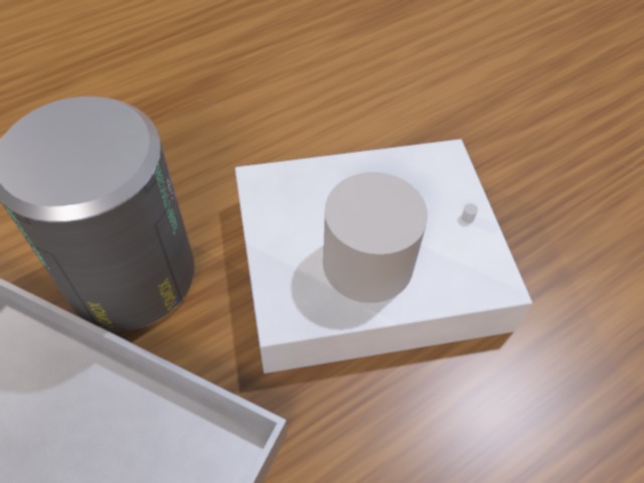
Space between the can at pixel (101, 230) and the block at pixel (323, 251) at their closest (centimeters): 3.2
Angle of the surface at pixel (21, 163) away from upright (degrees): 90
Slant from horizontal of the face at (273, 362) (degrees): 90
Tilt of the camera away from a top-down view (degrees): 35
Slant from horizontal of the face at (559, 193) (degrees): 0
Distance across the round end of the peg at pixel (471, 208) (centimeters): 0.8
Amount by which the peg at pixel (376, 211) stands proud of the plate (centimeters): 4.6
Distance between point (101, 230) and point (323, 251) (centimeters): 11.0
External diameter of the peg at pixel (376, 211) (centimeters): 4.9
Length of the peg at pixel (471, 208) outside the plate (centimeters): 0.8
